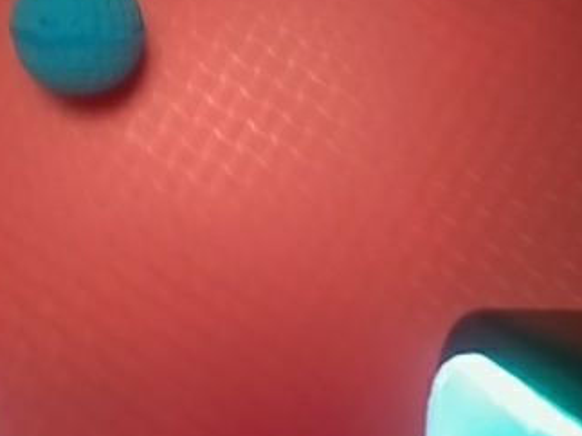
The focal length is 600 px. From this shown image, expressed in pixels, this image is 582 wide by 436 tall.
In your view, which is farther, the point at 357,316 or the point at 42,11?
the point at 357,316

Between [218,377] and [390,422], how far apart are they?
57mm

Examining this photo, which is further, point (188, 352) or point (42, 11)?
point (188, 352)

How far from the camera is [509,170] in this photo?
0.685 feet

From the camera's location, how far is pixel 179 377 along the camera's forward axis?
7.71 inches

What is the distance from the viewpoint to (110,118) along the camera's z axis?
19.4cm

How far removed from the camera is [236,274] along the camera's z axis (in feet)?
0.650

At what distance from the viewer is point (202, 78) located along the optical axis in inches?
7.78

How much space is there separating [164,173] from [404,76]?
0.286 ft

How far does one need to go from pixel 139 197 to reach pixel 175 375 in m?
0.059

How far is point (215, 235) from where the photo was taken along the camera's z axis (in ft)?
0.648

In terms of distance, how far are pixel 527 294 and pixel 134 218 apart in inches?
5.15

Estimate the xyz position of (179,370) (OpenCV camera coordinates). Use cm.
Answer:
(-3.6, 5.0, 19.6)

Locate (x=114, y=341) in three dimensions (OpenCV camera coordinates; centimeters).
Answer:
(-5.7, 4.1, 19.3)

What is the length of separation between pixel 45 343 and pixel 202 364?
0.172ft

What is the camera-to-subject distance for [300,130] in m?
0.201

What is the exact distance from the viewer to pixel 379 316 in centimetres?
20.3

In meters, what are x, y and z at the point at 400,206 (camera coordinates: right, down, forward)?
(0.036, -0.004, 0.205)

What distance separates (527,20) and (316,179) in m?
0.091

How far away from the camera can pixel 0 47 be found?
19.0cm
